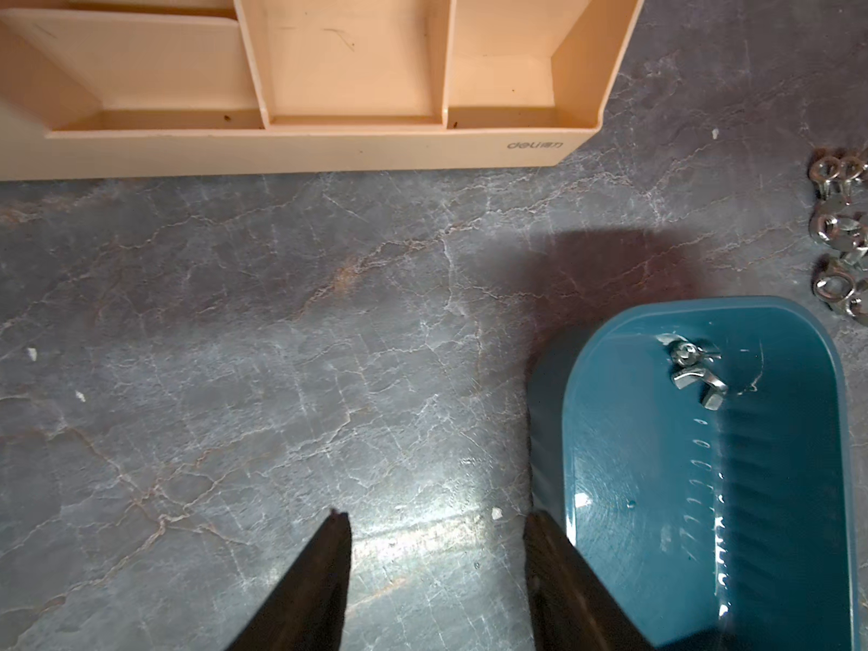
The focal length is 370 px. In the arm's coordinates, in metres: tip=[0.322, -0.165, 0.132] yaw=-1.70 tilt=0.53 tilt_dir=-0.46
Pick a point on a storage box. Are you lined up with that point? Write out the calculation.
Storage box: at (143, 87)
Going straight down, the gripper lands at: (398, 420)
Error right in the image: about -0.118 m
Error up in the image: about 0.153 m
Image right, in the arm's axes = (cos(yaw), sin(yaw)) = (cos(-1.70), sin(-1.70)) = (-0.129, -0.992)
Image up, in the arm's axes = (-sin(yaw), cos(yaw)) = (0.992, -0.129)
Move = error right * image right + error up * image up = -0.118 * (-0.129, -0.992) + 0.153 * (0.992, -0.129) = (0.167, 0.097) m
Target = tip + move = (0.322, -0.165) + (0.167, 0.097) = (0.489, -0.068) m
Distance to move = sqrt(0.167^2 + 0.097^2) = 0.193 m
Lined up (within 0.02 m)? 0.193 >= 0.02, so no
